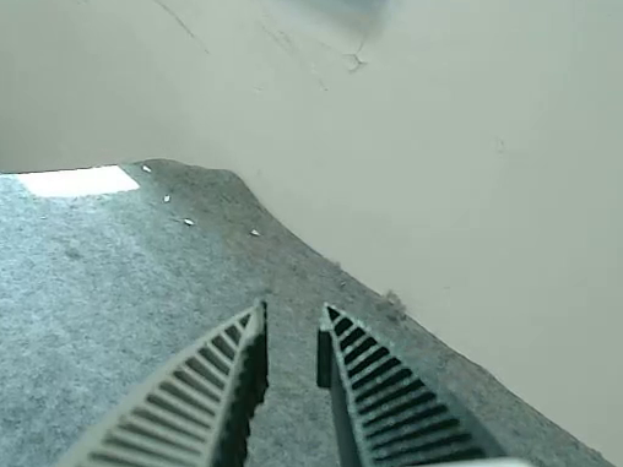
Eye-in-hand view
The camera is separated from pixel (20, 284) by 37 centimeters.
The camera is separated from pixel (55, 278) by 39 centimeters.
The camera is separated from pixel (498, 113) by 46 centimeters.
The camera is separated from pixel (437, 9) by 48 centimeters.
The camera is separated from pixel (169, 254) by 47 centimeters.
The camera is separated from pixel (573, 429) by 47 centimeters.
